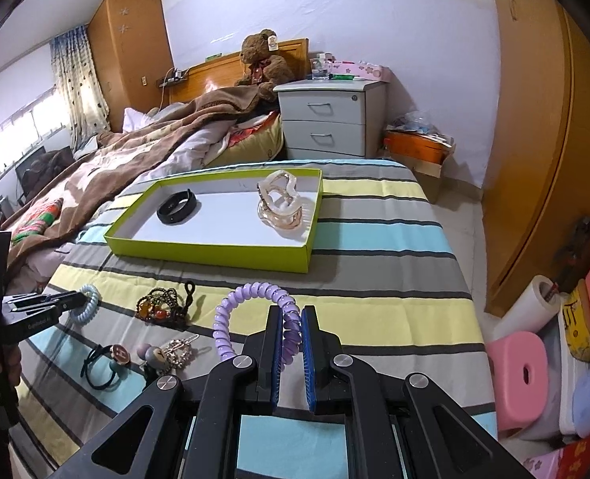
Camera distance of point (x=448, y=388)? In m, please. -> 0.125 m
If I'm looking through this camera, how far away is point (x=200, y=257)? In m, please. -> 0.236 m
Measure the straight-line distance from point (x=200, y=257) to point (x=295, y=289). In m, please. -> 0.103 m
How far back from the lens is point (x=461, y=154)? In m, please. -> 1.065 m
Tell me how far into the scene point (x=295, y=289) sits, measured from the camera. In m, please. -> 0.211 m
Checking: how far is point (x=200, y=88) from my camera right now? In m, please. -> 1.619 m
